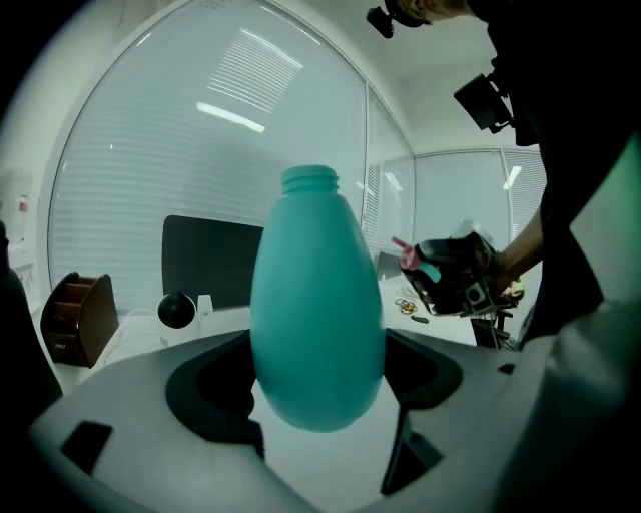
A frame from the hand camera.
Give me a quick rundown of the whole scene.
A teal bottle with no cap is held between black gripper jaws in a bright white room. Behind it are a white desk with a dark monitor, a brown organizer and glass panels with blinds. A person in dark clothing stands on the right, with another device at their hand.

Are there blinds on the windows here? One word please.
Yes

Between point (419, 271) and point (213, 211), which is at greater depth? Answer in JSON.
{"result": "point (213, 211)"}

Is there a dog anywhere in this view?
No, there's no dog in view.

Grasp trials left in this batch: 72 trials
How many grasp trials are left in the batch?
There are 72 trials left in the batch.

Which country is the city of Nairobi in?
Nairobi is in Kenya.

